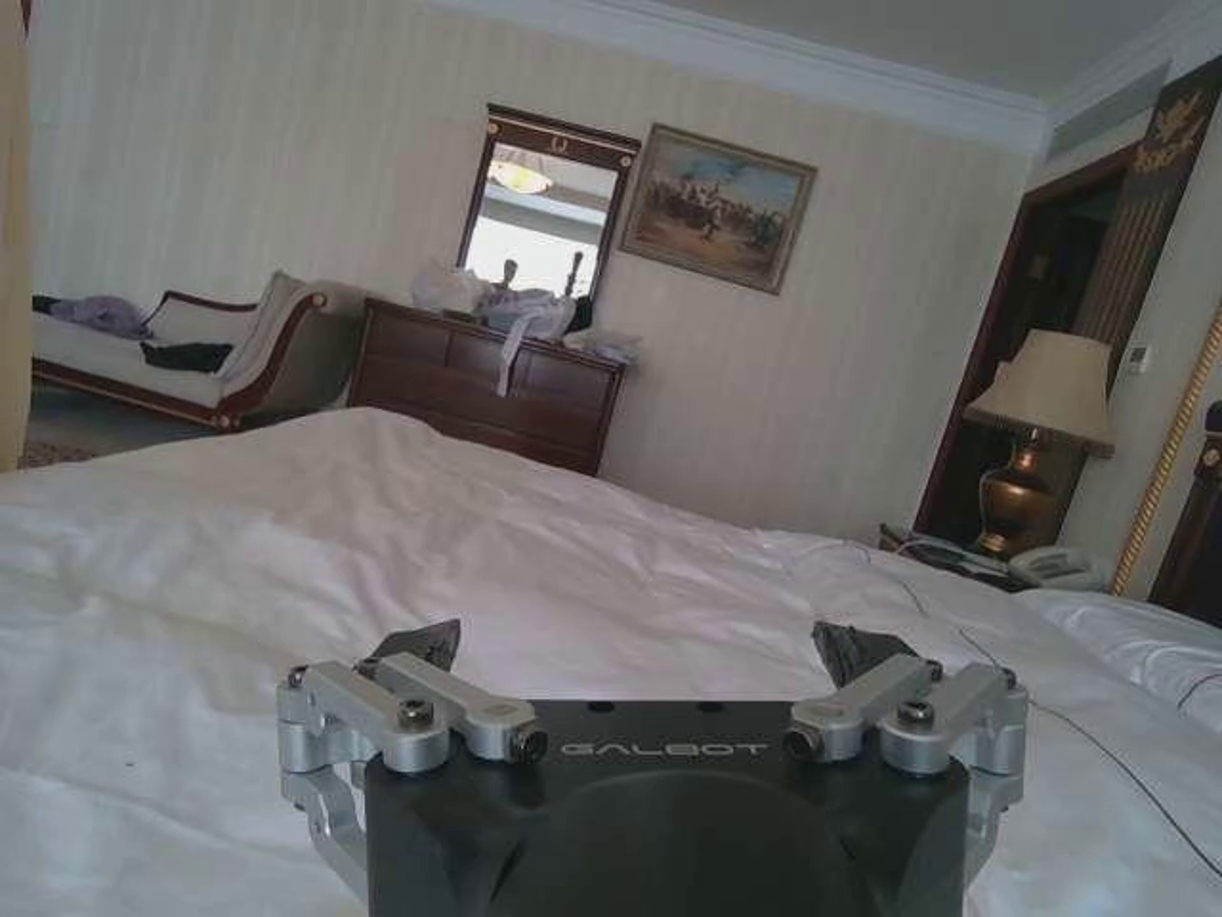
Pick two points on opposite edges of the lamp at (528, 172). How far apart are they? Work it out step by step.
Actual span ≈ 30.3 cm
Endpoints: (491, 160), (551, 180)
Apparent span = √((551 - 491)² + (180 - 160)²) = 63 px
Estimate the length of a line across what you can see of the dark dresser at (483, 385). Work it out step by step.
Actual span ≈ 114.0 cm
Endpoints: (361, 353), (610, 419)
Apparent span = √((610 - 361)² + (419 - 353)²) = 258 px
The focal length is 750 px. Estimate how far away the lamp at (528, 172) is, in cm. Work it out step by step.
Depth = focal length · actual span / apparent span = 750 · 30.3 / 63 = 360.7 cm
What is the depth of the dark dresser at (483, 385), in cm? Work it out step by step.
Depth = focal length · actual span / apparent span = 750 · 114.0 / 258 = 331.4 cm
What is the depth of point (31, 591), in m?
0.615
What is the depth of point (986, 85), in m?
3.372
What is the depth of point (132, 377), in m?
3.094
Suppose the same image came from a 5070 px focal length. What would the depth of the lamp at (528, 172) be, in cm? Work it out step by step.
Depth = focal length · actual span / apparent span = 5070 · 30.3 / 63 = 2438.4 cm
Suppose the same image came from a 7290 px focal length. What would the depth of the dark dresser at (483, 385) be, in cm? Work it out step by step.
Depth = focal length · actual span / apparent span = 7290 · 114.0 / 258 = 3221.2 cm
